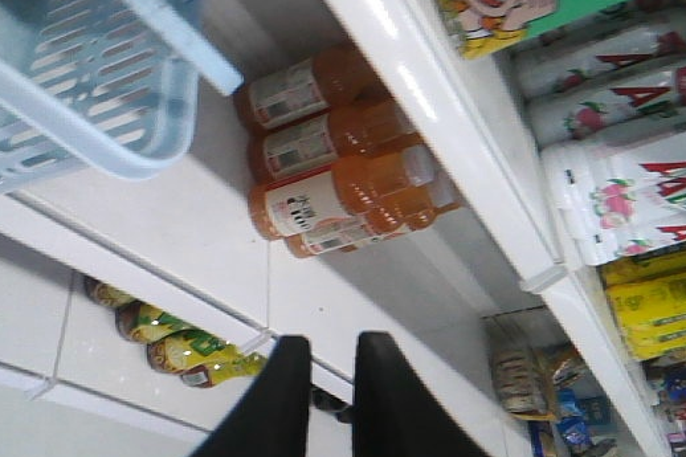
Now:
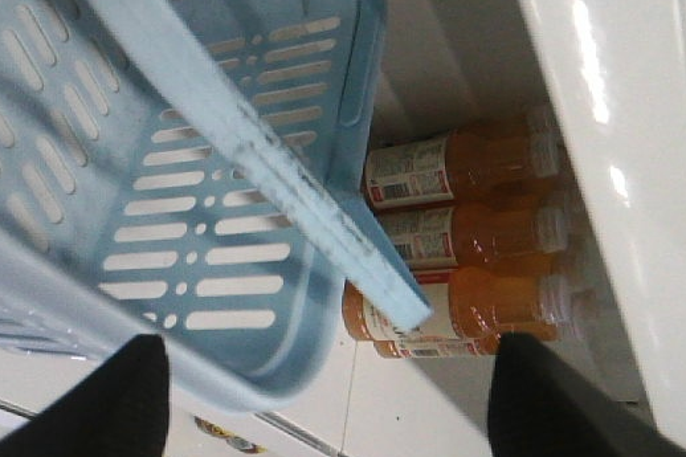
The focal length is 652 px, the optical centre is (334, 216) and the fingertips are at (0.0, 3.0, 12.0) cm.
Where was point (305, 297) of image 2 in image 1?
[166, 115]
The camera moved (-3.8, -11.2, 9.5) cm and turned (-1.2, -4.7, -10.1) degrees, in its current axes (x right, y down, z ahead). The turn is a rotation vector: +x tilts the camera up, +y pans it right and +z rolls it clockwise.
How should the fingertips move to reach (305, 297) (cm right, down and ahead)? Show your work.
Match in image 1: (166, 115)
Lens distortion: small
Corrected for the turn = (166, 115) rotated by (1.2, 4.7, 10.1) degrees = (242, 80)
Parallax in y = 80 - 297 = -217 px
Pixels from centre = 80 - 216 = -136 px
Depth = (focal length * move down - pixels from centre * move ahead) / parallax = (652 * (-11.2) - (-136) * 9.5) / (-217) = (-7302.4 - (-1292)) / (-217) = -6010.4 / (-217) = 27.7 cm
Right of the camera = (x - centre x) * depth / focal length = (305 - 334) * 27.7 / 652 = -1.2 cm
Down from the camera = (y - centre y) * depth / focal length = (297 - 216) * 27.7 / 652 = 3.4 cm
Offset = (right, down, depth) - fingertips = (-1.2, 3.4, 27.7) - (0.0, 3.0, 12.0) = (-1.2, 0.4, 15.7) cm
Is that point where the fingertips would close? no
